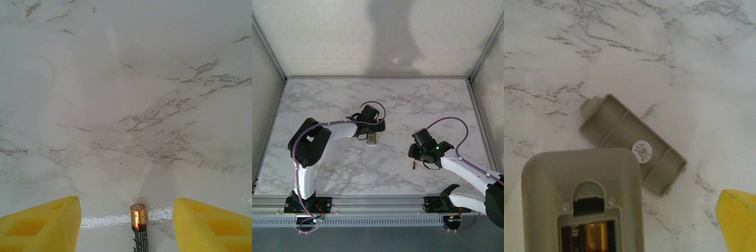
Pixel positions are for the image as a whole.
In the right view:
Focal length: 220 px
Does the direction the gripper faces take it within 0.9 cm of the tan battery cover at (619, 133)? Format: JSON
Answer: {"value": false}
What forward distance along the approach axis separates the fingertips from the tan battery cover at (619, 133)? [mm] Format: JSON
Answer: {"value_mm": 25}
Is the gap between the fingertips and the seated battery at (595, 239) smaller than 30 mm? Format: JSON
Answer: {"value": true}
